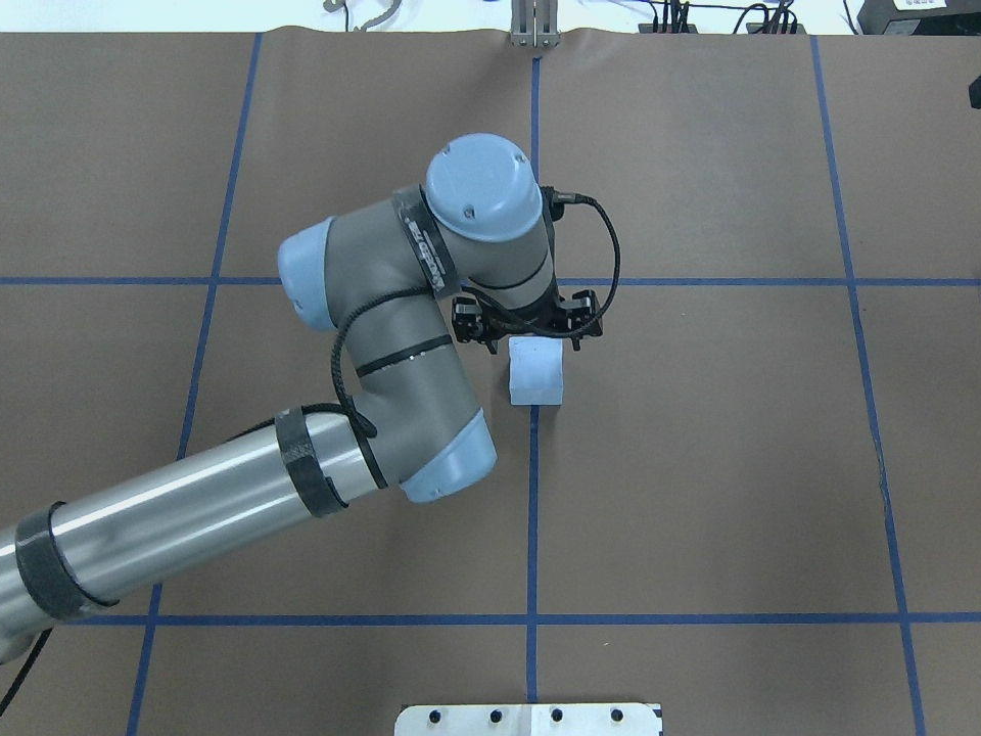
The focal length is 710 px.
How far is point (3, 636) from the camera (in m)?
0.46
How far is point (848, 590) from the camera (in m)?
0.77
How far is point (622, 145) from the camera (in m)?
0.97
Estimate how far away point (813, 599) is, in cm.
76.6
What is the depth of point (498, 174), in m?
0.48
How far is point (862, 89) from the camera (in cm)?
101.6
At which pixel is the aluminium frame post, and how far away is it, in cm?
(533, 23), 99.2 cm
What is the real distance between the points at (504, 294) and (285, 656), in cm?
45.5
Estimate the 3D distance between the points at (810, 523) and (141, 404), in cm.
77.7
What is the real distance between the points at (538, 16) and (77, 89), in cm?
64.5
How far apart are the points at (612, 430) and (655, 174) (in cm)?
36.4
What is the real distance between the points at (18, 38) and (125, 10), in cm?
21.6
